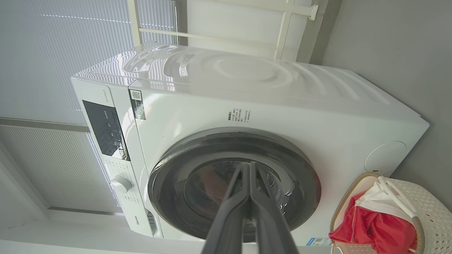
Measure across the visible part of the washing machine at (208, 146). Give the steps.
Actual size ≈ 75.7 cm
Edges: (91, 132), (394, 169)
Size in pixels = sqrt((394 - 91)^2 + (169 - 132)^2) = 305 px
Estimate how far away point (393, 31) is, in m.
0.59
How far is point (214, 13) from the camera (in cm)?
106.2
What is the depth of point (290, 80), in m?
0.56
